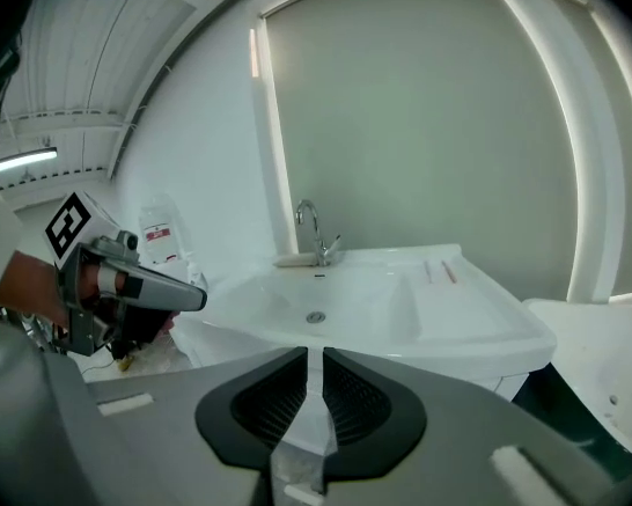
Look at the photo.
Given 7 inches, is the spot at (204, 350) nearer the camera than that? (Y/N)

N.

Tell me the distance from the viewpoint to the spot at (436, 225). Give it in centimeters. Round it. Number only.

66

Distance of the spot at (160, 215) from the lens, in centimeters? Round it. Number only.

110

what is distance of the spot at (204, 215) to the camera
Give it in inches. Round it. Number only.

40

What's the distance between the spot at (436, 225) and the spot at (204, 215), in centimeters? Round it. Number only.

129

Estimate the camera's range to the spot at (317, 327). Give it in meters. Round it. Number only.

0.55

